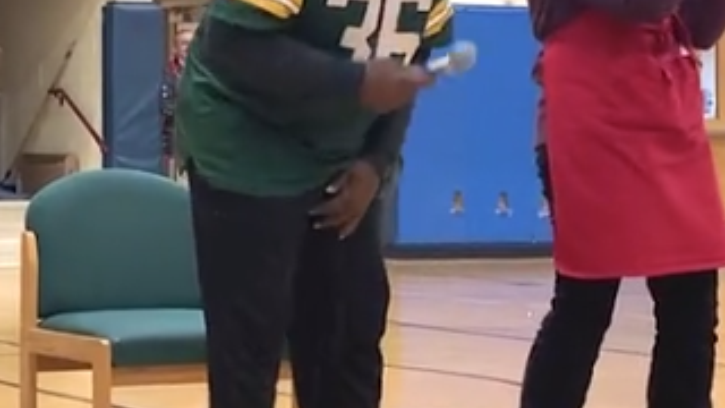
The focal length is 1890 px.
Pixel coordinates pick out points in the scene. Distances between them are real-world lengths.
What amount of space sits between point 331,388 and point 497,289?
7371mm

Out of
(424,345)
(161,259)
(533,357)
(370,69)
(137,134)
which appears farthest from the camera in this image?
(137,134)

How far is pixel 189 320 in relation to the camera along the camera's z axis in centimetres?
420

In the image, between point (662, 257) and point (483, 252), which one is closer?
point (662, 257)

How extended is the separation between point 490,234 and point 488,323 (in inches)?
187

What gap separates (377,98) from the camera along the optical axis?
10.2ft

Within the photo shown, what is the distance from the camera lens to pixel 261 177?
3.27m

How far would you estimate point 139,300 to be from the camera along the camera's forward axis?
435 centimetres

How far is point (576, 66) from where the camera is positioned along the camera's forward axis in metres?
3.62

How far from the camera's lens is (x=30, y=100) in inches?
537

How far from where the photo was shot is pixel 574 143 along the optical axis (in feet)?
11.9

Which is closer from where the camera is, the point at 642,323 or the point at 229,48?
the point at 229,48

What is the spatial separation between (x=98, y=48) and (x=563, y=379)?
9303 mm

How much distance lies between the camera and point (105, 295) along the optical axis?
4311mm

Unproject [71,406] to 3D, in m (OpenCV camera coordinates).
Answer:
(-0.88, 0.61, 5.70)

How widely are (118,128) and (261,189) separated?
9261 mm

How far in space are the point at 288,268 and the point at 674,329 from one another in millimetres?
817

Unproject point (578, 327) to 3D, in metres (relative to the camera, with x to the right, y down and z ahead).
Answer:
(0.41, 0.23, 3.66)

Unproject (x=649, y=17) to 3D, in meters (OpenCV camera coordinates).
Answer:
(0.52, -0.34, 3.49)

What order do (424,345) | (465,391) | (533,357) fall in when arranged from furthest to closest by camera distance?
1. (424,345)
2. (465,391)
3. (533,357)

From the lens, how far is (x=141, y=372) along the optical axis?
406 centimetres

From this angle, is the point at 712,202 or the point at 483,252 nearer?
the point at 712,202

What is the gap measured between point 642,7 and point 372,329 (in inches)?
29.9
